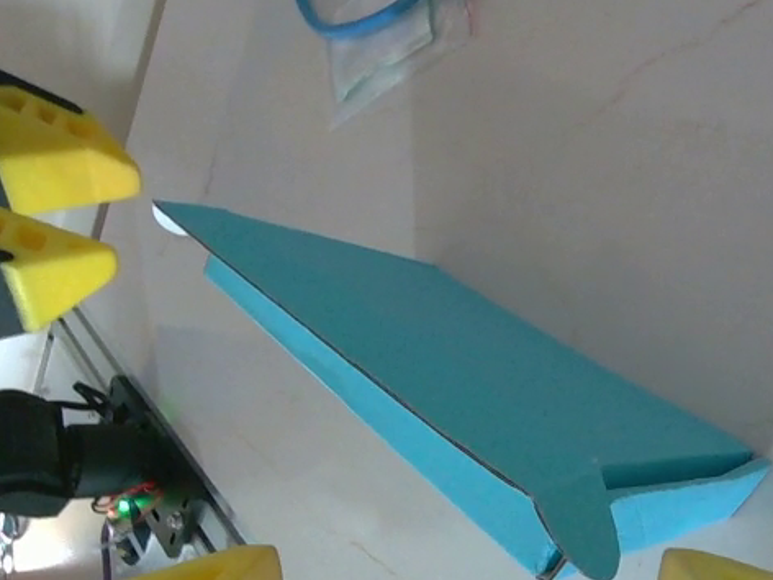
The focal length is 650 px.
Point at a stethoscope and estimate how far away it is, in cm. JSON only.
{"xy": [372, 23], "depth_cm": 39.9}
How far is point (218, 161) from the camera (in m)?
0.536
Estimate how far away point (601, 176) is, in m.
0.298
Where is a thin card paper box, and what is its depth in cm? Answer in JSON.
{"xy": [580, 469], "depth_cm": 15.2}
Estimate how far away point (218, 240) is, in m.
0.237
